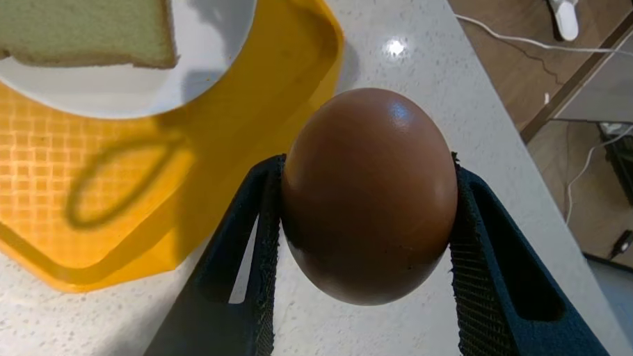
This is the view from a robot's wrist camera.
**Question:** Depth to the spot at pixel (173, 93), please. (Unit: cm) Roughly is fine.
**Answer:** Somewhere near 33 cm.

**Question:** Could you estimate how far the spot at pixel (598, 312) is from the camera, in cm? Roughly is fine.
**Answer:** Its depth is about 63 cm.

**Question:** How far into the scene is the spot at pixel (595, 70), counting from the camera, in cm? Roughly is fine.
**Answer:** About 172 cm from the camera.

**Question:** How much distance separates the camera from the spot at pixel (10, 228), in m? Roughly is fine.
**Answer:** Roughly 0.32 m from the viewpoint.

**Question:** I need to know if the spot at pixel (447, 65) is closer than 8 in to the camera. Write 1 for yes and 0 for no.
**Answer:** 0

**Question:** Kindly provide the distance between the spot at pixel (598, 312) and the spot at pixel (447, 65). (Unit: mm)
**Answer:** roughly 453 mm

